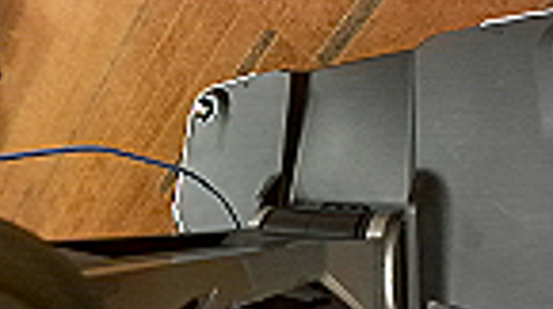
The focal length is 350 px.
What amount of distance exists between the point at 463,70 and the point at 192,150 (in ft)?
1.510

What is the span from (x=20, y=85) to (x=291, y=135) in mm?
1783

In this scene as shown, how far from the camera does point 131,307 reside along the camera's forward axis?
0.484 ft

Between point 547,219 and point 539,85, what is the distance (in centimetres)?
14.5

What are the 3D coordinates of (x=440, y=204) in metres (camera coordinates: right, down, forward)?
(0.187, 0.057, 0.396)

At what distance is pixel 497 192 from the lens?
1.246 feet

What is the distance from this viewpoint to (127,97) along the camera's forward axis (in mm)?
1293

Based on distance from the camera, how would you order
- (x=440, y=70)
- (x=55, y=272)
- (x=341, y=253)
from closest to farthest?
(x=55, y=272) < (x=341, y=253) < (x=440, y=70)

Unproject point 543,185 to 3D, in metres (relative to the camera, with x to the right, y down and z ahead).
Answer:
(0.280, 0.032, 0.366)

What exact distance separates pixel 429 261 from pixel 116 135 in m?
1.224

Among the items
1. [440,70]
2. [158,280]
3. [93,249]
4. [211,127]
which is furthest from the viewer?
[211,127]

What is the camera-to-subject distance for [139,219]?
1.157m

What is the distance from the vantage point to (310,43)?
0.877 metres

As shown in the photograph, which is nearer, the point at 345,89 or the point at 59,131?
the point at 345,89

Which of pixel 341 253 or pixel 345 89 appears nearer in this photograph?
pixel 341 253

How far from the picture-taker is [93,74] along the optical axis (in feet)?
4.768

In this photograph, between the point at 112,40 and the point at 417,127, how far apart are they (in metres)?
1.360

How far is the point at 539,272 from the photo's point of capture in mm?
352

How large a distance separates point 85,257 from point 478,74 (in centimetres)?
44.3

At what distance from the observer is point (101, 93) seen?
1.400 meters

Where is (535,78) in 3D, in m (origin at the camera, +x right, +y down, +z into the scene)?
(0.286, -0.084, 0.386)

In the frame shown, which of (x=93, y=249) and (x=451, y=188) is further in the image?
(x=451, y=188)

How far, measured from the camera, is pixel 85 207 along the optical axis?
134.8 cm
